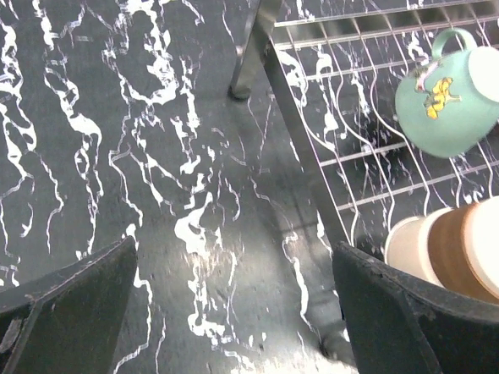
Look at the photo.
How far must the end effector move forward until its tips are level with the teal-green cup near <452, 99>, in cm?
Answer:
roughly 15.5 cm
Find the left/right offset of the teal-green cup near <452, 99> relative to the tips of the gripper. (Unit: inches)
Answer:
right by 6.9 in
